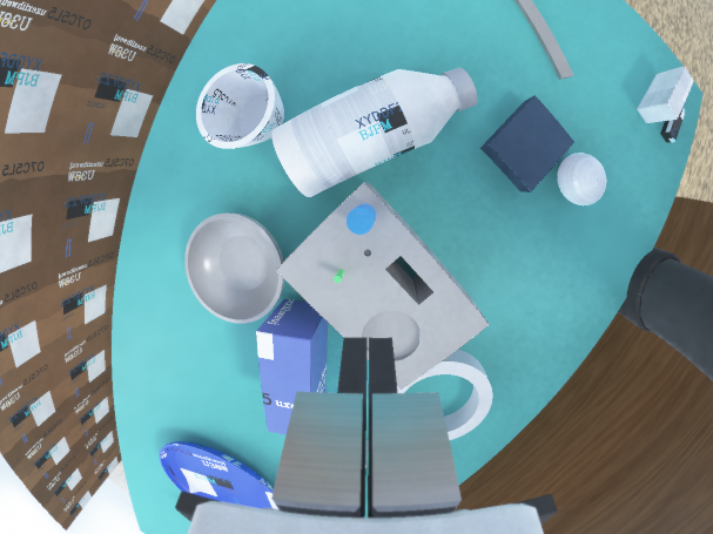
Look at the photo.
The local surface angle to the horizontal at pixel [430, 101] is 33°.
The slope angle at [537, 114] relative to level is 0°.
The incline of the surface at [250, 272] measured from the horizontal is 0°.
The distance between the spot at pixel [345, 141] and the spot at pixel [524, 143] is 0.131 m.
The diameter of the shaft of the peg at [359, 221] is 0.014 m.
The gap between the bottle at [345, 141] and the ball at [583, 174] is 0.084 m.
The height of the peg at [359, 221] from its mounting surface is 0.033 m.
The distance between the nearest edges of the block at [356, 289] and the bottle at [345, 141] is 0.008 m.
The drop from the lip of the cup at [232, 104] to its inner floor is 0.045 m.
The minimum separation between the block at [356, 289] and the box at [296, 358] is 0.014 m.
